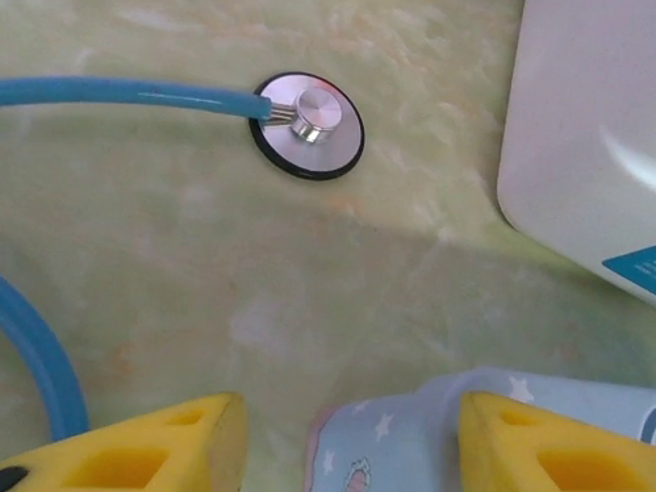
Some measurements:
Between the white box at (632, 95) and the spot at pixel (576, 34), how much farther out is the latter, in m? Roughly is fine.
0.05
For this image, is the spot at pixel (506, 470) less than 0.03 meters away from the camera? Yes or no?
no
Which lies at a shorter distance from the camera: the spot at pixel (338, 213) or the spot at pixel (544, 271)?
spot at pixel (338, 213)
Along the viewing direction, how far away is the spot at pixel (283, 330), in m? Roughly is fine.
0.17
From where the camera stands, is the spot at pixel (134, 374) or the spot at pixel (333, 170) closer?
spot at pixel (134, 374)
